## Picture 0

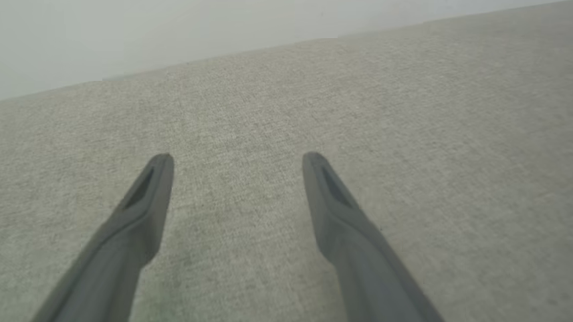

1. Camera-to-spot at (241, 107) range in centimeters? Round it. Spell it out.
twenty centimetres
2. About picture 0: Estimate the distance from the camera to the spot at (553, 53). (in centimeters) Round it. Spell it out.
twenty-six centimetres
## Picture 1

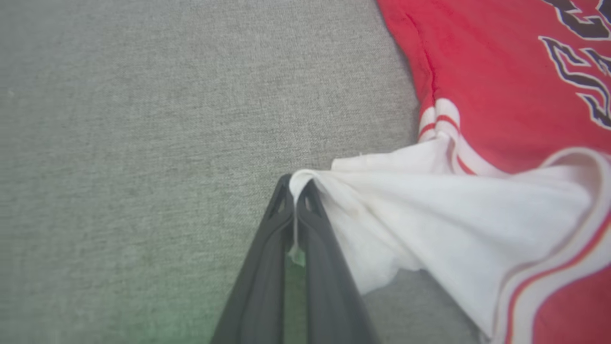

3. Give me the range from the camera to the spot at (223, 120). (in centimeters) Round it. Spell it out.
twelve centimetres
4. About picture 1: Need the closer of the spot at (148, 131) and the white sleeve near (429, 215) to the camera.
the white sleeve near (429, 215)
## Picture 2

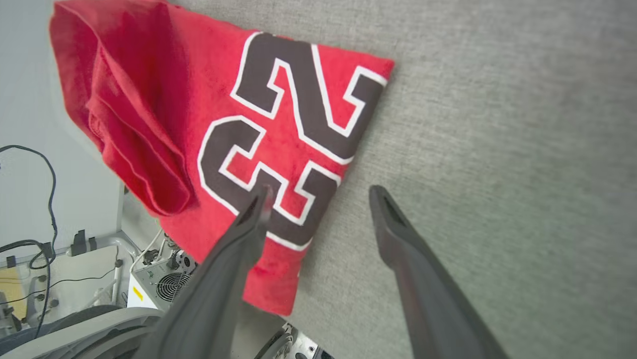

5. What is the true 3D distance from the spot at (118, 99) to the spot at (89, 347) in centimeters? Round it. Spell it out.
twenty-five centimetres
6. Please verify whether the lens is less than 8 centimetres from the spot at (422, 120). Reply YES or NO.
NO
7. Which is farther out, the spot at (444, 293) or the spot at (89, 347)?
the spot at (89, 347)
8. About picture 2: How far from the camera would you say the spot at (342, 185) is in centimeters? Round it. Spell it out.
thirteen centimetres
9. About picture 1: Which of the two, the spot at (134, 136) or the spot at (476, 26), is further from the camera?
the spot at (476, 26)
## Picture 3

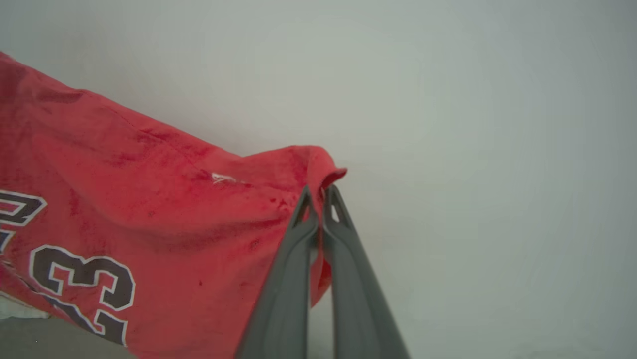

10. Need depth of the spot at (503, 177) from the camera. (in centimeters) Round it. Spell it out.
twenty-three centimetres
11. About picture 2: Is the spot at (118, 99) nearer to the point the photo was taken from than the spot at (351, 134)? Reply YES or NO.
NO
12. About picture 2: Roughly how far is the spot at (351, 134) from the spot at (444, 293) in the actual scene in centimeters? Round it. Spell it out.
seven centimetres
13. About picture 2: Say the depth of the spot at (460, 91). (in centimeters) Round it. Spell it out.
ten centimetres
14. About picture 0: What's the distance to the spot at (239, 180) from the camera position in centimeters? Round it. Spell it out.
fifteen centimetres
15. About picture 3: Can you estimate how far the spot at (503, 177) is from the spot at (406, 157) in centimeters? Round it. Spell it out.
nine centimetres
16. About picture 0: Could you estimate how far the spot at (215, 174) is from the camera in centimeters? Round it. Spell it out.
fifteen centimetres
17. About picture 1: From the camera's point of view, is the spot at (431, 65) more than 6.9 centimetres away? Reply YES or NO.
YES
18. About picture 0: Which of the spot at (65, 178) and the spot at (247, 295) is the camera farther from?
the spot at (65, 178)
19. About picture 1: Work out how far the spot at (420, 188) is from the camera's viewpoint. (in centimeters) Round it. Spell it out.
nine centimetres
